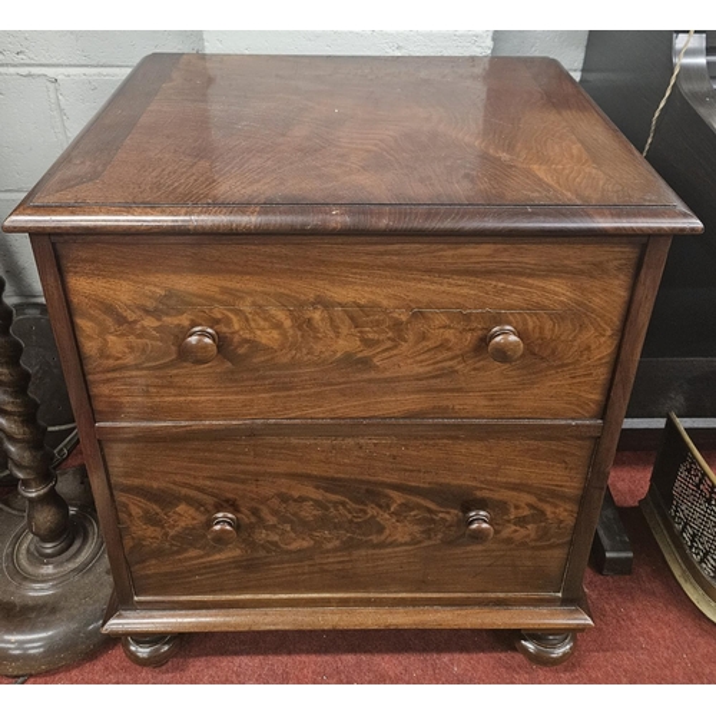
* **the upper drawer front seen at column 345, row 328 measured length:** 1.9 feet
* **length estimate for the lower drawer front seen at column 344, row 514:** 1.8 feet
* **gripper opening for the black metal object seen at column 612, row 542:** 0.2 feet
